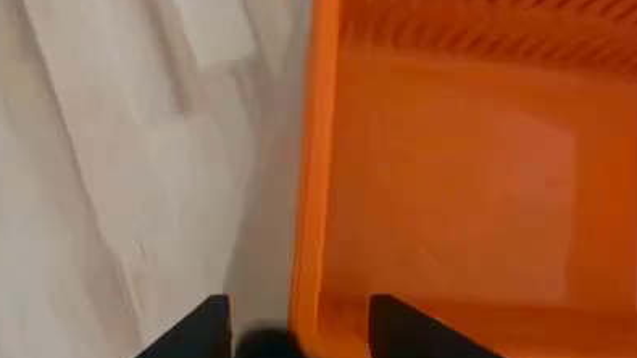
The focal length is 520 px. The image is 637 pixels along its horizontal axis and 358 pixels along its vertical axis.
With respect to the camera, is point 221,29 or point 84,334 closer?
point 84,334

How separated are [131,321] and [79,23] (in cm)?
19.8

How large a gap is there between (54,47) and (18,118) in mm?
52

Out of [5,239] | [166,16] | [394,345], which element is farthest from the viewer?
[166,16]

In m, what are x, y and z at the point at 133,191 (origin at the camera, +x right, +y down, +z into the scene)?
(-0.121, 0.008, 0.331)

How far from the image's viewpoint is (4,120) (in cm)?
32.0

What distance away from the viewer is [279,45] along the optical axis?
1.193ft

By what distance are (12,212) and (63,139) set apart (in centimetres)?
5.7

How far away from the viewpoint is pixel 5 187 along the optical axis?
12.38 inches

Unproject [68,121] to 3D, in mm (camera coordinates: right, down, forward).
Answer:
(-162, -37, 328)

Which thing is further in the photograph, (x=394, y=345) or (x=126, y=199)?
(x=126, y=199)

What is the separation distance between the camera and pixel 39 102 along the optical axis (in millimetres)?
326

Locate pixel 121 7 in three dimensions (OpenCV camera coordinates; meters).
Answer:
(-0.131, -0.114, 0.345)

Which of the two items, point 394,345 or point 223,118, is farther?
point 223,118

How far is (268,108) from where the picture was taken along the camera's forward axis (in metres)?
0.356

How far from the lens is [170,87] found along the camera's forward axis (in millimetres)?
345

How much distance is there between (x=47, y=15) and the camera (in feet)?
1.098

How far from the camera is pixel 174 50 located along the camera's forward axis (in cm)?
34.9

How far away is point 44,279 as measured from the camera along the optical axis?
31.2cm

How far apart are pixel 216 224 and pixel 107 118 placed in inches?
3.93

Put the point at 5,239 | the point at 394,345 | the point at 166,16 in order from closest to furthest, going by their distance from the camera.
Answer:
the point at 394,345
the point at 5,239
the point at 166,16

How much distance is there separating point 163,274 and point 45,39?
6.78 inches

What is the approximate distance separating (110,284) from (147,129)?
10.4 cm
